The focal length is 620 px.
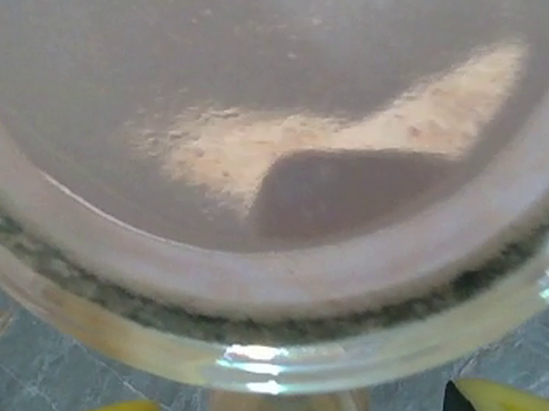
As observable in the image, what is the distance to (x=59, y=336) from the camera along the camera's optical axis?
0.576 feet

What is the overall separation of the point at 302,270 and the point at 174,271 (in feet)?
0.036

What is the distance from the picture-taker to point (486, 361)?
16.5cm

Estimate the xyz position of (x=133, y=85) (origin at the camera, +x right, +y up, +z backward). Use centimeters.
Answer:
(-1.3, 1.1, -5.6)

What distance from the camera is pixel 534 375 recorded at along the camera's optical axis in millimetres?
164

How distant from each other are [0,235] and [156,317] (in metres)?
0.015

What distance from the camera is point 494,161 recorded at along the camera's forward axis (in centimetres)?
5.2

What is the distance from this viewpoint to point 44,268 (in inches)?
2.12

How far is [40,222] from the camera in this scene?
2.12 inches

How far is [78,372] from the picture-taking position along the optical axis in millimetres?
175

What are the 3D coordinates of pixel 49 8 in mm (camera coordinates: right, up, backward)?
(-20, 18, -56)

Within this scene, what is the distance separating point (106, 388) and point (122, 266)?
5.27 inches

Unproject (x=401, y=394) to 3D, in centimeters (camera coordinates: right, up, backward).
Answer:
(3.4, -5.1, -16.8)

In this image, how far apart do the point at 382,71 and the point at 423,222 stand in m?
0.014

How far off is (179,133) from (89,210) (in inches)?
0.41

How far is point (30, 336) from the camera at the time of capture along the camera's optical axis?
0.578 feet

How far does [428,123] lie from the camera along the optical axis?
0.053 m

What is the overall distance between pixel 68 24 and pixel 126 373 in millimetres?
136
